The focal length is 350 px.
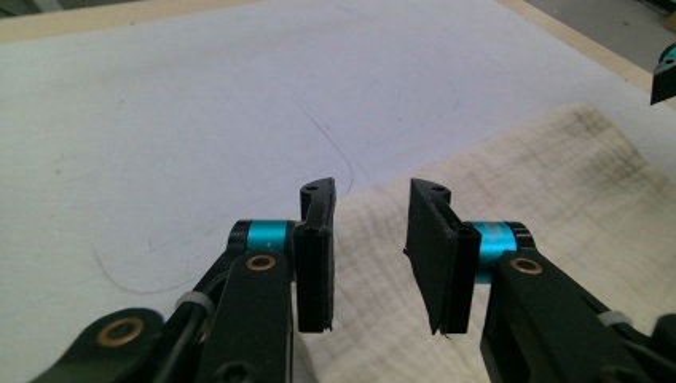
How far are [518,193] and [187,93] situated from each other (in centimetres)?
23.7

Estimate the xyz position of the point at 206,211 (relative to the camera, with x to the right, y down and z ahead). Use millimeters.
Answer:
(-71, 11, 186)

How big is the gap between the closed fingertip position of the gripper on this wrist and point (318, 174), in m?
0.10

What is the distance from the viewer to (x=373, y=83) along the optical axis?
0.921 feet

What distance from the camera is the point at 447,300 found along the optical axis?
0.247ft

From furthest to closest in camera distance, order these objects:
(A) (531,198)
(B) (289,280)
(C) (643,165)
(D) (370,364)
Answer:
(C) (643,165), (A) (531,198), (D) (370,364), (B) (289,280)

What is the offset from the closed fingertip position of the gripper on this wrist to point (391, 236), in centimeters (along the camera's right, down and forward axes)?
(1.9, 1.7, 7.6)

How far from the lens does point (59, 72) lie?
23.1 centimetres

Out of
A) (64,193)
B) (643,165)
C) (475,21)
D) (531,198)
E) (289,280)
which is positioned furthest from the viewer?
(475,21)

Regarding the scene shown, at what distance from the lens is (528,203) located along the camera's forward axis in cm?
22.9

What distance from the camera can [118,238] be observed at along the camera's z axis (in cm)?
16.9

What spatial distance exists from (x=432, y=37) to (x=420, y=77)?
3.01 inches

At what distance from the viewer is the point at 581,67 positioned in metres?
0.36

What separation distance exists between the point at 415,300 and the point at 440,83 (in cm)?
19.9

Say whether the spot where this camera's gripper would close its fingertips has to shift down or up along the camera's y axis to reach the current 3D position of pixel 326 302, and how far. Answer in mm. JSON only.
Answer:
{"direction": "down", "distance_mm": 17}

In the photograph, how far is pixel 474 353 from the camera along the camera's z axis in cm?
16.4

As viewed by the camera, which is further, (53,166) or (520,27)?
(520,27)

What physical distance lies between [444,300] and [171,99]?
0.737ft

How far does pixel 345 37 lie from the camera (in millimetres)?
317

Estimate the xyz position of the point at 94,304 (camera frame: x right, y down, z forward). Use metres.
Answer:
(-0.106, 0.049, 0.150)

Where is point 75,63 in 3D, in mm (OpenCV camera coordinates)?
(-183, -90, 239)

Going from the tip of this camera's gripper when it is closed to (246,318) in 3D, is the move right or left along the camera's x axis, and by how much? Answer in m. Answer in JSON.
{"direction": "left", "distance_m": 0.024}

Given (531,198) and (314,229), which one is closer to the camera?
(314,229)

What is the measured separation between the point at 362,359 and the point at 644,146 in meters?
0.31

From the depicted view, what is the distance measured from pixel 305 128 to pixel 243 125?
0.135ft

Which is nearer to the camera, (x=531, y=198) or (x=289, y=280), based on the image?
(x=289, y=280)

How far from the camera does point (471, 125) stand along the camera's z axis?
0.27 m
